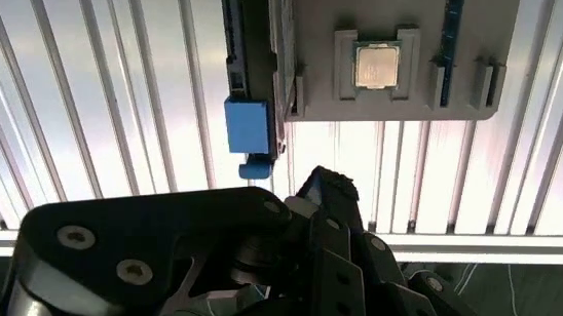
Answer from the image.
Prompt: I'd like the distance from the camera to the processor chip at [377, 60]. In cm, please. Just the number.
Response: 31

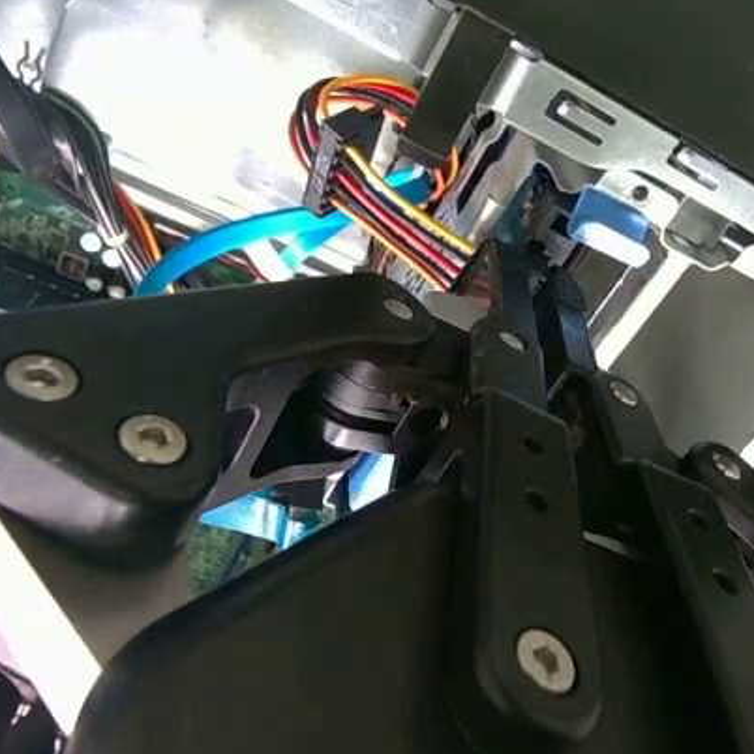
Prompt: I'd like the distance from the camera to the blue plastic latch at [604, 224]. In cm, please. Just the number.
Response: 14

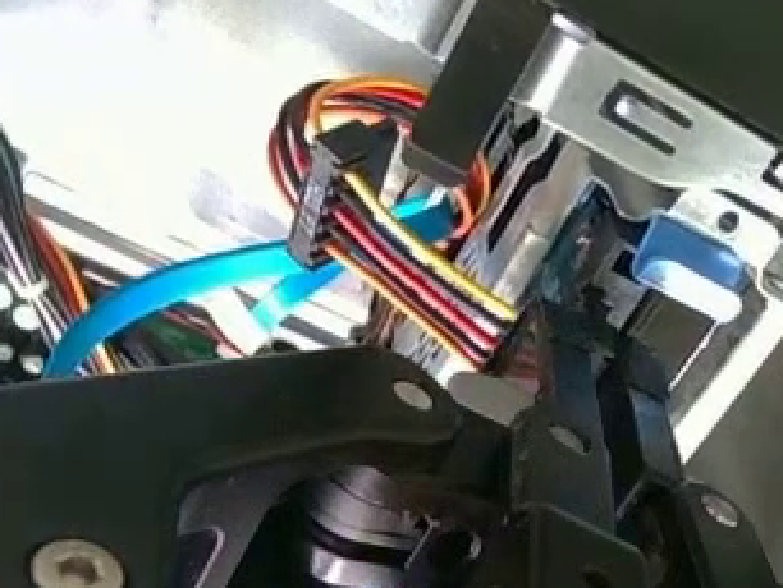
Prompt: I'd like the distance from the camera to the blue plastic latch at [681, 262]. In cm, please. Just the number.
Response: 15

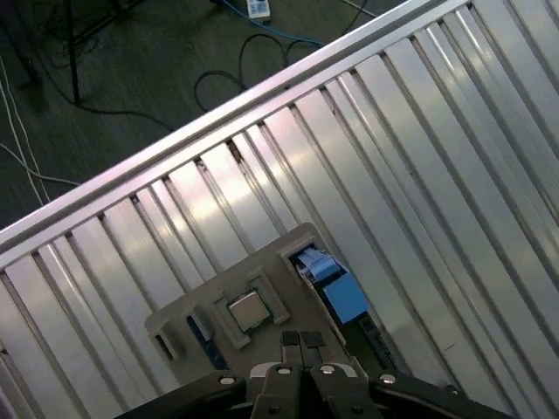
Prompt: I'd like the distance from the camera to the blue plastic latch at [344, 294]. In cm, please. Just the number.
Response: 22

